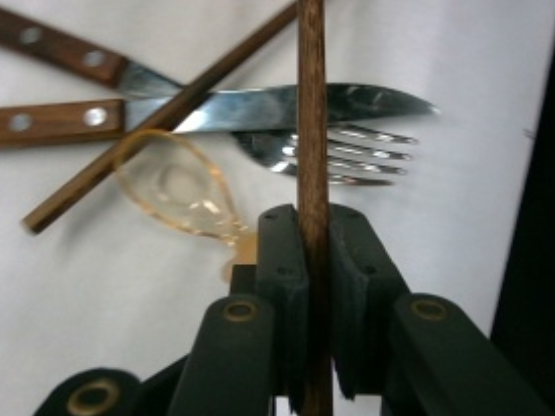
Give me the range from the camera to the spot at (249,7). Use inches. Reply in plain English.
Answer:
The estimated depth of the spot at (249,7) from the camera is 6.6 in.
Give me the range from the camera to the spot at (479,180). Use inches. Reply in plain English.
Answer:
The estimated depth of the spot at (479,180) from the camera is 6.0 in.
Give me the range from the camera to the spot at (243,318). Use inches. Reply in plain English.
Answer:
The estimated depth of the spot at (243,318) from the camera is 2.7 in.
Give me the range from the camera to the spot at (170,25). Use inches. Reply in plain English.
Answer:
The estimated depth of the spot at (170,25) from the camera is 6.6 in.
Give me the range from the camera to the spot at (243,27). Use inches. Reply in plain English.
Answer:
The estimated depth of the spot at (243,27) from the camera is 6.5 in.
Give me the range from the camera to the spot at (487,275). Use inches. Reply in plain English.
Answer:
The estimated depth of the spot at (487,275) from the camera is 5.8 in.
